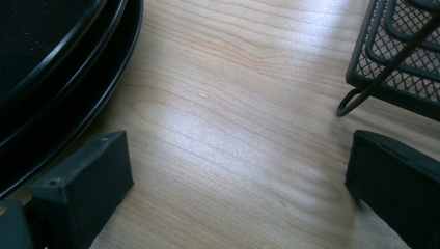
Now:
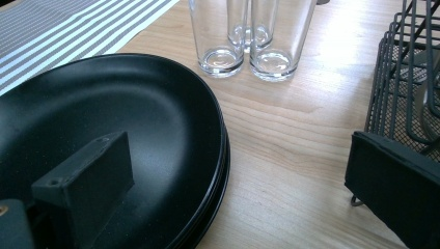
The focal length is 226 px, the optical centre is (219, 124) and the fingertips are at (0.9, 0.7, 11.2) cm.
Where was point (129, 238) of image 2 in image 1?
out of view
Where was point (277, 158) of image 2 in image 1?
[230, 51]
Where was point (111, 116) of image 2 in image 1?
out of view
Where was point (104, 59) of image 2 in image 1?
out of view
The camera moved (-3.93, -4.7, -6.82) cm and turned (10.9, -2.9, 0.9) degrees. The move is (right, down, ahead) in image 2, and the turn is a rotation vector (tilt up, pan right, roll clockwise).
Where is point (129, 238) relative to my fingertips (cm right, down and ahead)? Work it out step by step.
In image 1: out of view, so can't triangulate
Depth ≈ 15.3 cm
Right of the camera = (x - centre x) · depth / focal length = (129 - 219) · 15.3 / 226 = -6.1 cm
Down from the camera = (y - centre y) · depth / focal length = (238 - 124) · 15.3 / 226 = 7.7 cm
From the fingertips = (right, down, depth) - fingertips = (-6.1, 7.7, 15.3) - (0.9, 0.7, 11.2) = (-7.0, 7.0, 4.1) cm
If I closed now, would that point be between the fingertips? no
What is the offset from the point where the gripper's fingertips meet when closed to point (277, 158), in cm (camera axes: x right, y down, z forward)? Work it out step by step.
In image 1: (230, 51)
Lens distortion: small
Corrected for the turn = (230, 51) rotated by (-10.9, 2.9, -0.9) degrees = (240, 96)
Parallax in y = 96 - 158 = -62 px
Pixels from centre = 96 - 124 = -28 px
Depth = (focal length · move down - pixels from centre · move ahead) / parallax = (226 · (-4.7) - (-28) · (-6.82)) / (-62) = (-1062.2 - 190.96) / (-62) = -1253.16 / (-62) = 20.2 cm
Right of the camera = (x - centre x) · depth / focal length = (277 - 219) · 20.2 / 226 = 5.2 cm
Down from the camera = (y - centre y) · depth / focal length = (158 - 124) · 20.2 / 226 = 3.0 cm
From the fingertips = (right, down, depth) - fingertips = (5.2, 3.0, 20.2) - (0.9, 0.7, 11.2) = (4.3, 2.3, 9.0) cm
If I closed now, would that point be between the fingertips? no
